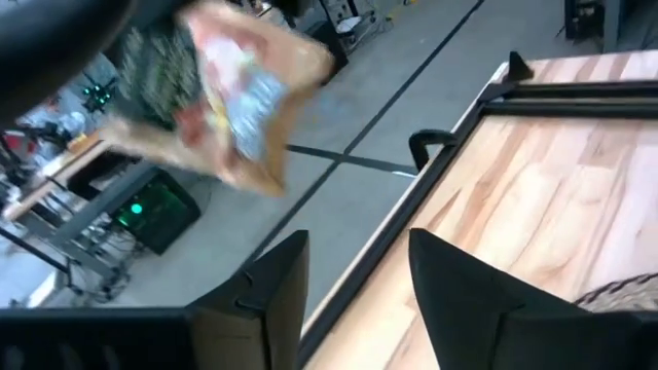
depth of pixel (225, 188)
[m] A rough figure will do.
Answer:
2.9
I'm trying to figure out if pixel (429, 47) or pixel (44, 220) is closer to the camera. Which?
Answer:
pixel (44, 220)
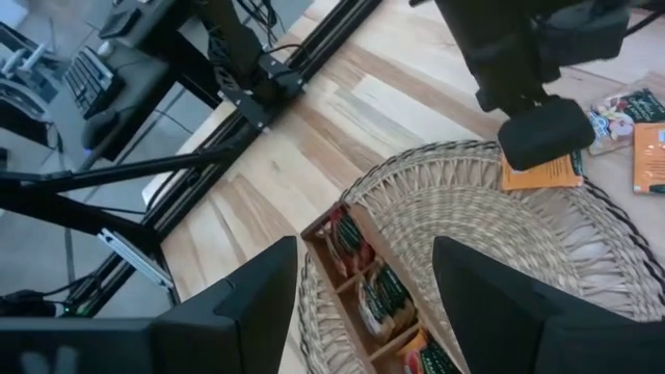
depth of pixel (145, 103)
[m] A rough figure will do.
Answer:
0.8
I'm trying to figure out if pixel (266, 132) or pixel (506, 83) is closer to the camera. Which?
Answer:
pixel (506, 83)
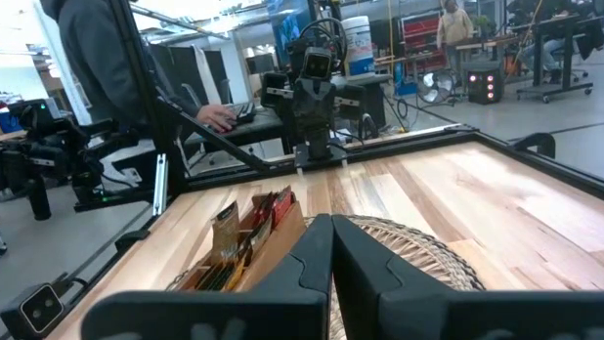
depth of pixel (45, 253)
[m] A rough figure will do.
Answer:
2.6
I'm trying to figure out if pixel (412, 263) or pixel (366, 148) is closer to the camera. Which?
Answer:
pixel (412, 263)
